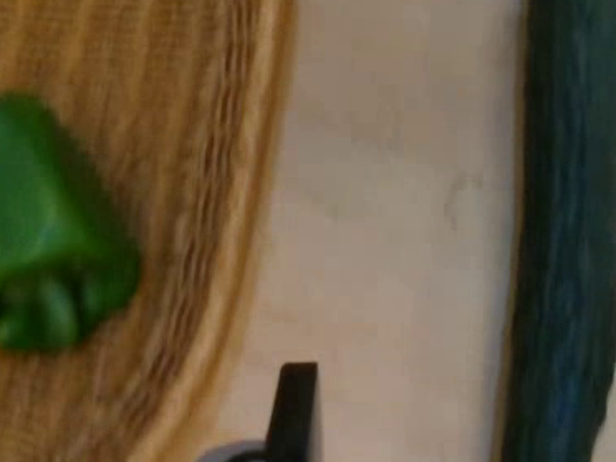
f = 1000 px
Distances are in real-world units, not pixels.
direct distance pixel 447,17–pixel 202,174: 11.8 cm
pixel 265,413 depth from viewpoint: 37.1 cm
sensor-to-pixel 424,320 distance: 36.8 cm
